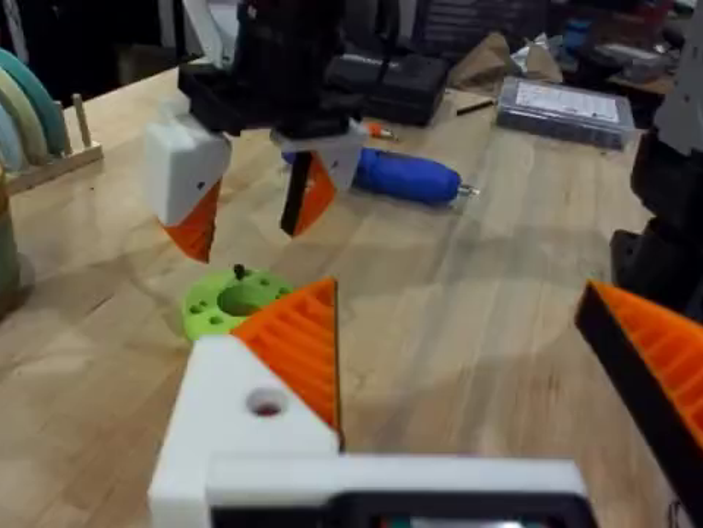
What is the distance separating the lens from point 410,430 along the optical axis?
344 mm

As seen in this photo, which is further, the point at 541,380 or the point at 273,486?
the point at 541,380

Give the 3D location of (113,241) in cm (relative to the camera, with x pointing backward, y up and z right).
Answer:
(-47.9, 2.1, -21.6)

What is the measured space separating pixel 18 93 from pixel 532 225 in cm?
53.2

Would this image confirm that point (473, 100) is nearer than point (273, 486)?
No

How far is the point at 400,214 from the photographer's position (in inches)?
22.46

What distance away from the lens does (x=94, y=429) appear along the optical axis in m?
0.319

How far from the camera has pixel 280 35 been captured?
0.278m

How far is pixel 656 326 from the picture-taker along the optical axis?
0.173m

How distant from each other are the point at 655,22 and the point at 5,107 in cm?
176.5

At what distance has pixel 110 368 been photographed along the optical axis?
0.359 meters

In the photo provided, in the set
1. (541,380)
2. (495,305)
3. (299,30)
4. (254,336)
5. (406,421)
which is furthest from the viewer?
(495,305)

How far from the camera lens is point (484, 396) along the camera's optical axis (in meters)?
0.374

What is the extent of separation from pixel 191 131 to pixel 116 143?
15.59 inches

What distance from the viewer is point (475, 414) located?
14.21 inches

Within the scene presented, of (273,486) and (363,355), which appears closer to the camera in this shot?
(273,486)

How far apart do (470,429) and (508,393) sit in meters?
0.047

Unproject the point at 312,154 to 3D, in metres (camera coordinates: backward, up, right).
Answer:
(-0.361, 0.074, -0.026)

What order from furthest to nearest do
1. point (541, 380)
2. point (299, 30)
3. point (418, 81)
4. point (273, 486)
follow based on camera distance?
point (418, 81) → point (541, 380) → point (299, 30) → point (273, 486)

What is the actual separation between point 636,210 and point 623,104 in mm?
328

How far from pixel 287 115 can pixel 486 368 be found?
232 mm

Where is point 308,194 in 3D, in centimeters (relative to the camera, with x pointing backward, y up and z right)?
(-38.6, 5.0, -3.1)

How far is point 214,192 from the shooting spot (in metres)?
0.340
